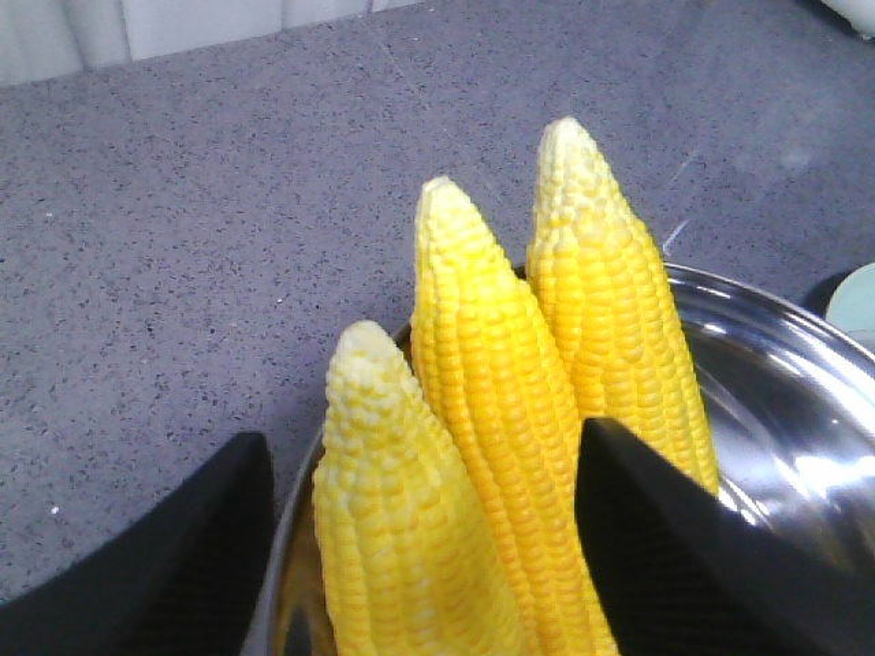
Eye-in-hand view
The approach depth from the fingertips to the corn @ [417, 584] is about 0.016 m.
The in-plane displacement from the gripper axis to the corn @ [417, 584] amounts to 0.001 m to the left and 0.042 m down.
